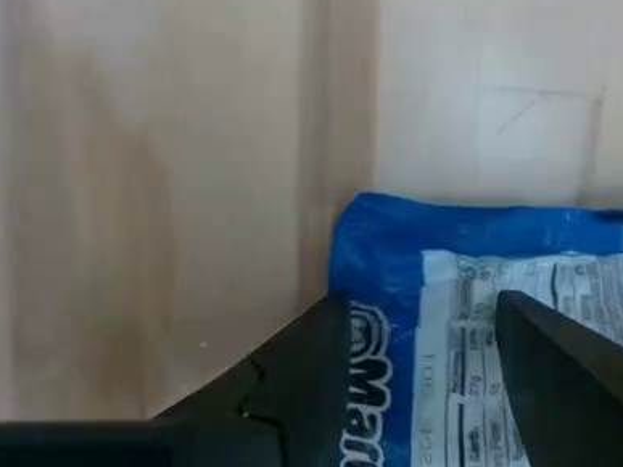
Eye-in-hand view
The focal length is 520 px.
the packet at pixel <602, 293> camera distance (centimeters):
10.8
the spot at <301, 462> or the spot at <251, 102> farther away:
spot at <251, 102>
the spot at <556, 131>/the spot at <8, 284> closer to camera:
spot at <8, 284>
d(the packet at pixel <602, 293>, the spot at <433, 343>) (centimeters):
4.2
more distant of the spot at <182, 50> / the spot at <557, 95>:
spot at <557, 95>
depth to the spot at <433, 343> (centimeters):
9.9
